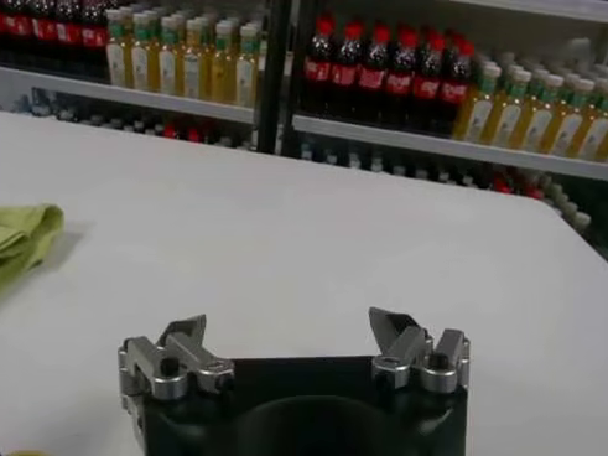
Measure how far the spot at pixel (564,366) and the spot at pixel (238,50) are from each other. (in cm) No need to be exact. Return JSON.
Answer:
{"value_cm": 102}
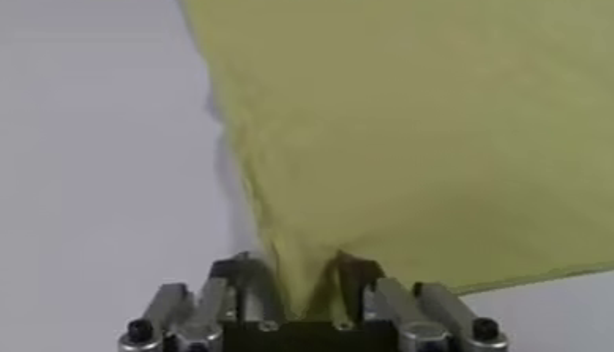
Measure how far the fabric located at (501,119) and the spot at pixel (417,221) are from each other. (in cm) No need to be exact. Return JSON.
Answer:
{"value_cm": 12}
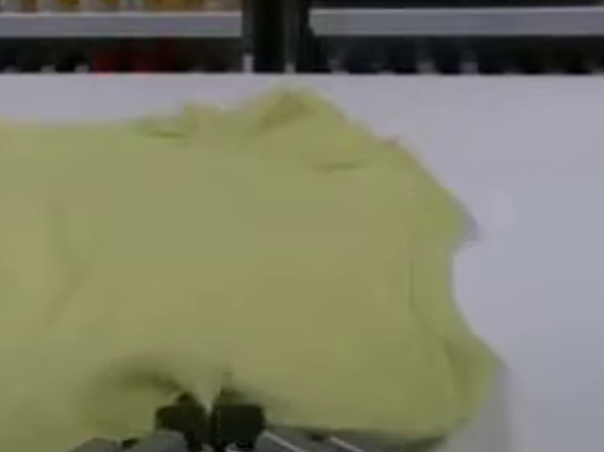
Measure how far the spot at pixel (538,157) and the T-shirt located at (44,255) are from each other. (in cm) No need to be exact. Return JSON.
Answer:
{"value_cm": 37}
